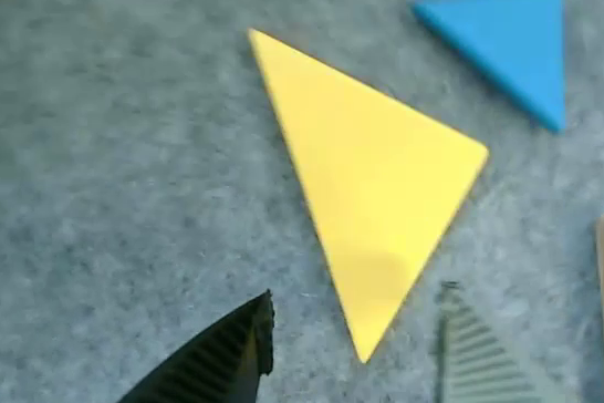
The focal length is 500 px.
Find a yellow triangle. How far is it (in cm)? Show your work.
Position in the image: (373, 179)
Edges: (305, 196), (472, 139)
Apparent size = sqrt((472 - 305)^2 + (196 - 139)^2) = 176 px
True size ≈ 4.7 cm
Distance = focal length * true size / apparent size = 500 * 4.7 / 176 = 13.4 cm
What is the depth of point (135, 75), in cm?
14.5
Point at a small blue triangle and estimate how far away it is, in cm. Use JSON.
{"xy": [504, 42], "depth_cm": 12.0}
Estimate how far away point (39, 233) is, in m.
0.160
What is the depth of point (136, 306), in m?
0.161
